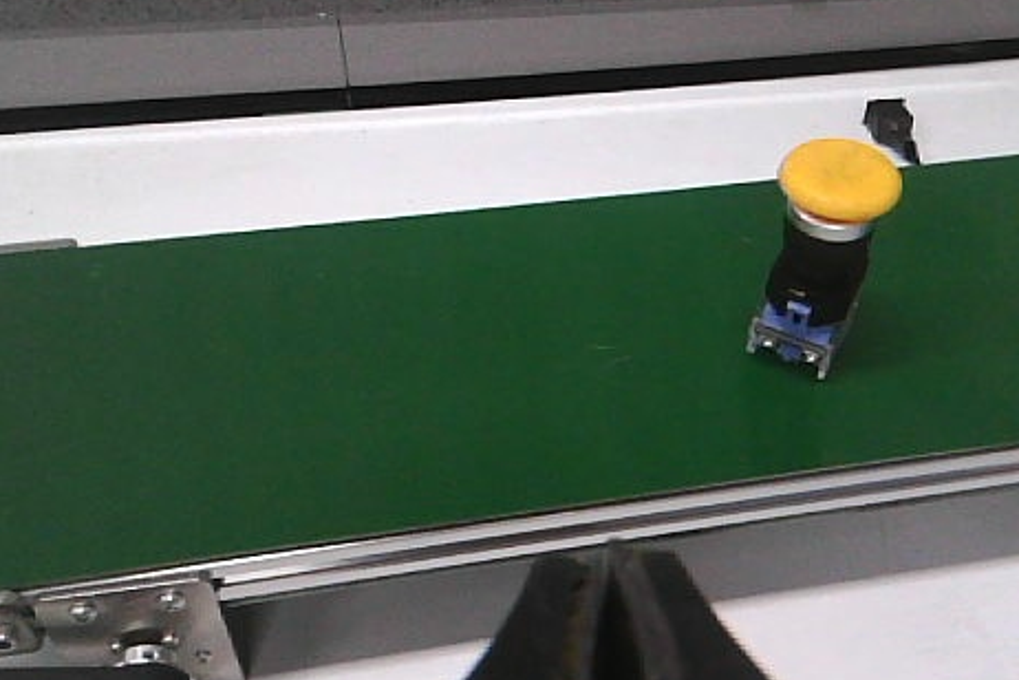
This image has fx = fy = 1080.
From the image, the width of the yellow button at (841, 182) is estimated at 3.6 centimetres.
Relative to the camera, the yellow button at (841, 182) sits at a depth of 31.9 centimetres.
